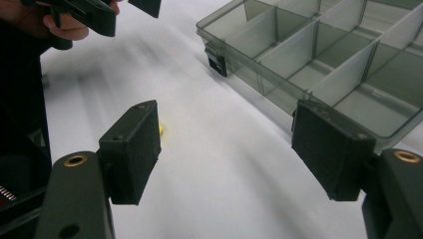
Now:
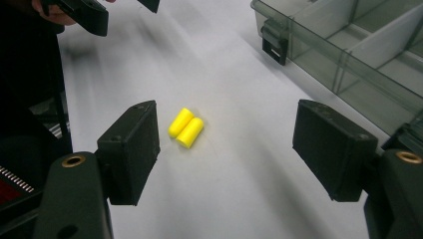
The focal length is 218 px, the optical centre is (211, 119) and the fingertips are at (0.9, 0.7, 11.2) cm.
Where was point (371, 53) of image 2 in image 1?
[277, 61]
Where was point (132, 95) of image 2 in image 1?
[107, 110]
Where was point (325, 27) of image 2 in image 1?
[256, 45]
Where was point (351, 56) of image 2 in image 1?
[260, 64]
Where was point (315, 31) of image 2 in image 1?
[240, 48]
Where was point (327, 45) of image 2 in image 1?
[245, 57]
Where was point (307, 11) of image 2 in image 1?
[235, 34]
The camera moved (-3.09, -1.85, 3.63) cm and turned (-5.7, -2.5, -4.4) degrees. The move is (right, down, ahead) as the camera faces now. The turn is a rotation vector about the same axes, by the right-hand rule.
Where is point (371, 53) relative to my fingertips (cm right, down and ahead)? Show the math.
Same point in image 1: (277, 61)
Lens distortion: small
Corrected for the turn = (277, 61) rotated by (5.7, 2.5, 4.4) degrees = (295, 42)
Parallax in x = 295 − 371 = -76 px
Pixels from centre = 295 − 211 = 84 px
Depth = (focal length × move right − pixels from centre × move ahead) / parallax = (218 × (-3.09) − 84 × 3.63) / (-76) = (-673.62 − 304.92) / (-76) = -978.54 / (-76) = 12.9 cm
Right of the camera ≈ 9.6 cm
Down from the camera ≈ -4.0 cm
From the fingertips = (right, down, depth) − fingertips = (9.6, -4.0, 12.9) − (0.9, 0.7, 11.2) = (8.7, -4.7, 1.7) cm
Is that point where the fingertips would close? no
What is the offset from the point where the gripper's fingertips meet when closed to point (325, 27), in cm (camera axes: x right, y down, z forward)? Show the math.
Same point in image 1: (256, 45)
Lens distortion: small
Corrected for the turn = (256, 45) rotated by (5.7, 2.5, 4.4) degrees = (275, 23)
Parallax in x = 275 − 325 = -50 px
Pixels from centre = 275 − 211 = 64 px
Depth = (focal length × move right − pixels from centre × move ahead) / parallax = (218 × (-3.09) − 64 × 3.63) / (-50) = (-673.62 − 232.32) / (-50) = -905.94 / (-50) = 18.1 cm
Right of the camera = (x − centre x) × depth / focal length = (325 − 211) × 18.1 / 218 = 9.5 cm
Down from the camera = (y − centre y) × depth / focal length = (27 − 119) × 18.1 / 218 = -7.6 cm
From the fingertips = (right, down, depth) − fingertips = (9.5, -7.6, 18.1) − (0.9, 0.7, 11.2) = (8.6, -8.3, 6.9) cm
Is that point where the fingertips would close? no
